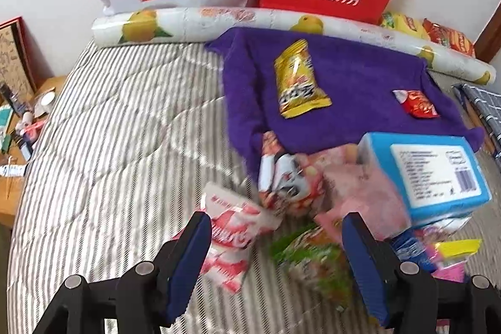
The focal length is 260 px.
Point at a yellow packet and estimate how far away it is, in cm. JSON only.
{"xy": [298, 81], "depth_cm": 28.3}
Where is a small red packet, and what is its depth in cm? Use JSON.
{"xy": [419, 104], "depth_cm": 33.5}
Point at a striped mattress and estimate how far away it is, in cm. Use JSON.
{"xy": [120, 153], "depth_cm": 23.3}
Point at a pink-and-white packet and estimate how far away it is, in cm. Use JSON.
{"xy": [230, 237], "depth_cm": 19.3}
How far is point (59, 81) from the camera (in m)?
0.483
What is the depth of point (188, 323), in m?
0.159
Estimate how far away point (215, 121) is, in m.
0.280
